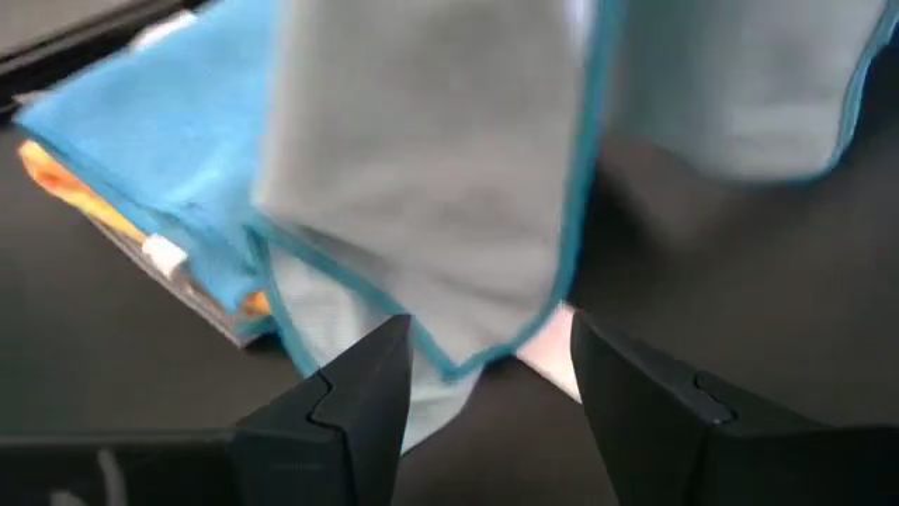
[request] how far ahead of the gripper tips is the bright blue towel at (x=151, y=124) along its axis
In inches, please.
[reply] 5.1 inches forward.
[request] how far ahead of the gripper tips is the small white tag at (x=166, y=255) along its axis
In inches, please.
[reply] 3.4 inches forward.
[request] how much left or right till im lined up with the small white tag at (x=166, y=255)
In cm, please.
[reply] It's 13.4 centimeters to the left.
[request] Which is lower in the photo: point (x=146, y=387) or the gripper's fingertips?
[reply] In the photo, point (x=146, y=387) appears lower than the gripper's fingertips.
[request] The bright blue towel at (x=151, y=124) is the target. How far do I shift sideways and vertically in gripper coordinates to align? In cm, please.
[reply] Move 15.7 centimeters to the left and 4.1 centimeters up.
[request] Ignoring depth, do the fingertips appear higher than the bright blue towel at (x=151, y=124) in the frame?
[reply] No.
